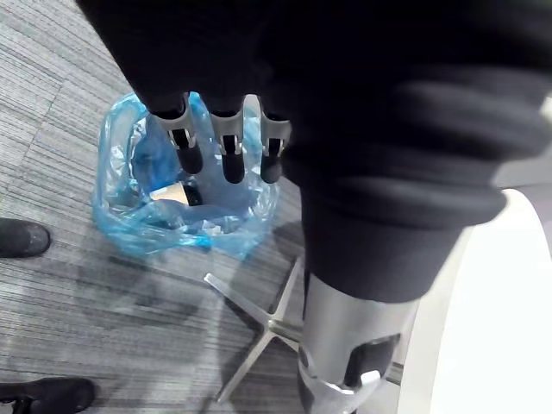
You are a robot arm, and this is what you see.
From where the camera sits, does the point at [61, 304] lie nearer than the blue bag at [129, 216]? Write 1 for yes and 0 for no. 0
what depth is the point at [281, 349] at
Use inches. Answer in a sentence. The distance between the lens and the point at [281, 349] is 29.6 inches.
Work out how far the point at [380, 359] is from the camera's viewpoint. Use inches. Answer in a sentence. In this image, the depth of the point at [380, 359] is roughly 3.1 inches.
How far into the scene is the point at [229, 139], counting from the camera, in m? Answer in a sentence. The point at [229, 139] has a depth from the camera of 0.150 metres.
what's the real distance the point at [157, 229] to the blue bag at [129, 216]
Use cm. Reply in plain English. Straight-line distance, the point at [157, 229] to the blue bag at [129, 216]: 3.5 centimetres.
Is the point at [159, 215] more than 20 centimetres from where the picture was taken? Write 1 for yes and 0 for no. 1
